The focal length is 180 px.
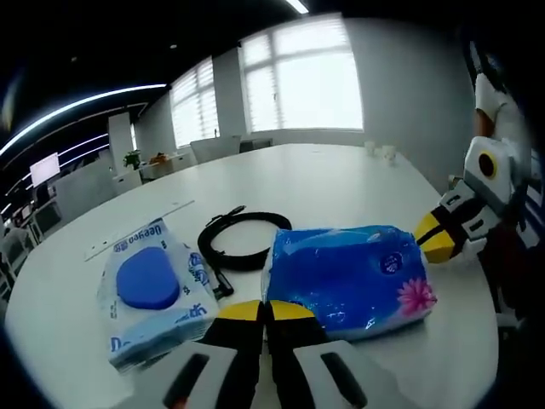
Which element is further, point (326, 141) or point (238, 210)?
point (326, 141)

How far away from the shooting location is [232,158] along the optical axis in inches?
41.09

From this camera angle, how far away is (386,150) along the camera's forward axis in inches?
24.15

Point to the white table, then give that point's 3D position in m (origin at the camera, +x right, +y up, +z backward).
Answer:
(341, 183), at (0.173, 0.080, -0.408)

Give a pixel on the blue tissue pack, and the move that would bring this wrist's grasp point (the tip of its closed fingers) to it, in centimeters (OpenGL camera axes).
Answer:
[349, 277], offset (5.5, 1.1, 2.0)

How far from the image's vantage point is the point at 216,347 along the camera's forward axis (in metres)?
0.056

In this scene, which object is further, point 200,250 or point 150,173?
point 150,173

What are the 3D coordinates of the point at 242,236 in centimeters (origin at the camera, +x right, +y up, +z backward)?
(-3.7, -2.7, -24.3)

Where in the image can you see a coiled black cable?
(243,239)

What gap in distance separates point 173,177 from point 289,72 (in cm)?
204.2

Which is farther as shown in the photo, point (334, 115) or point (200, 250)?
point (334, 115)

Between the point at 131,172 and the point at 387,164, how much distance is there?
3.193 metres

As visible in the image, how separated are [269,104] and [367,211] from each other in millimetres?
2378

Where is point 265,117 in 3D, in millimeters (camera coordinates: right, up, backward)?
(-57, 1375, -2229)

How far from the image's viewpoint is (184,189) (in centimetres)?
51.3

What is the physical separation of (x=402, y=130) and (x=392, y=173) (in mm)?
1460

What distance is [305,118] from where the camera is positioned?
1.935 metres

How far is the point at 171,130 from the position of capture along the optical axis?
3.452m

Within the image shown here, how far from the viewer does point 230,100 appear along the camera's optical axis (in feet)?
7.749

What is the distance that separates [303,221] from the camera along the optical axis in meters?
0.261
